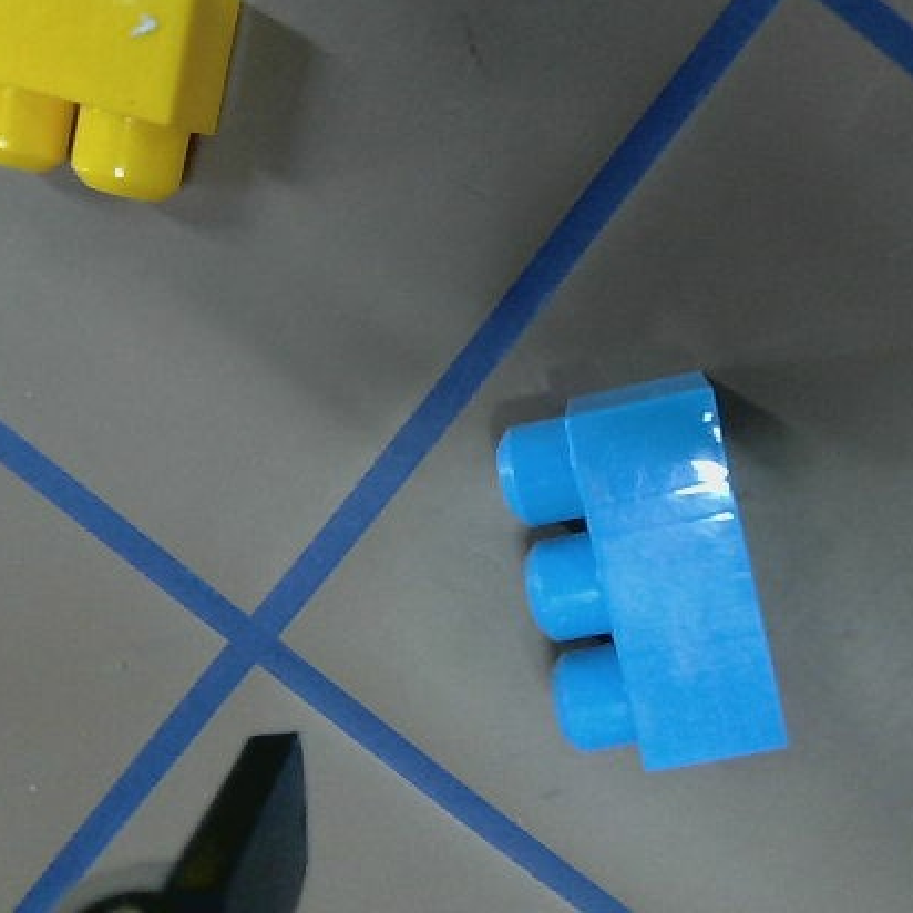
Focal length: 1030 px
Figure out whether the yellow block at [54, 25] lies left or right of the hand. Left.
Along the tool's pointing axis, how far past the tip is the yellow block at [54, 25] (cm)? 9.8 cm.
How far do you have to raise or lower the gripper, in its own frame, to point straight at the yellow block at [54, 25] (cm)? 13.3 cm up.
